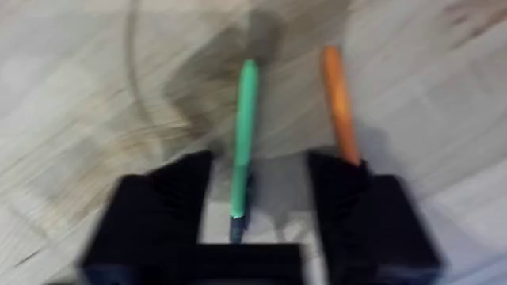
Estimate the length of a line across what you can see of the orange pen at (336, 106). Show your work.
True size ≈ 1.3 cm
Edges: (329, 108), (350, 104)
Size in the image = √((350 − 329)² + (108 − 104)²) = 21 px
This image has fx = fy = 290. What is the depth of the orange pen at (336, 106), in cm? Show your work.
Depth = focal length × true size ÷ size in the image = 290 × 1.3 ÷ 21 = 18.0 cm
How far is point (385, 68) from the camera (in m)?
0.181
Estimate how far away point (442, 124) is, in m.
0.193
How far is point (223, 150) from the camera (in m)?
0.203
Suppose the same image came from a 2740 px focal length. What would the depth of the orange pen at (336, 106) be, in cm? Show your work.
Depth = focal length × true size ÷ size in the image = 2740 × 1.3 ÷ 21 = 169.6 cm
